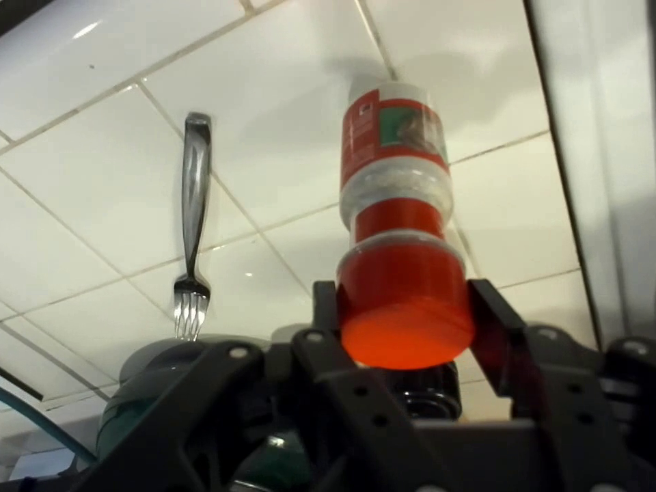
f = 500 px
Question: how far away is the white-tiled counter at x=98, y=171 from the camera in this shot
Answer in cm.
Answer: 28.3 centimetres.

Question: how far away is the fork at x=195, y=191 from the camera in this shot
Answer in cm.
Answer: 28.2 centimetres.

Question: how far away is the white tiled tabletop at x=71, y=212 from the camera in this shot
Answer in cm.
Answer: 30.6 centimetres.

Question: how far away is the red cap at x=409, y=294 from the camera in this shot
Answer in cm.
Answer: 14.6 centimetres.

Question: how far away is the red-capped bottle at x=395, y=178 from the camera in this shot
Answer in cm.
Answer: 17.9 centimetres.

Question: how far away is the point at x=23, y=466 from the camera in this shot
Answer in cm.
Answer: 57.1 centimetres.

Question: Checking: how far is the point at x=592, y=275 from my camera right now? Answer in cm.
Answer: 32.8 centimetres.

